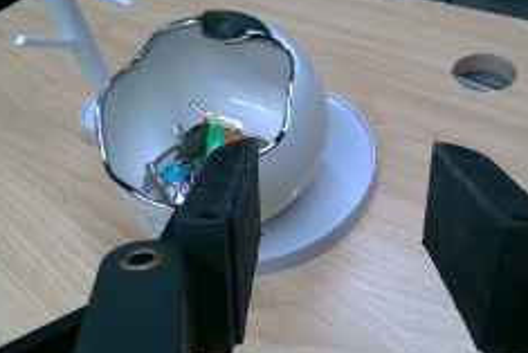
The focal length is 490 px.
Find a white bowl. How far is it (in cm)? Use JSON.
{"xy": [216, 59], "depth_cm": 32.7}
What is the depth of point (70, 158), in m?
0.392
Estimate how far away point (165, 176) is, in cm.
30.9
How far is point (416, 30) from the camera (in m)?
0.448
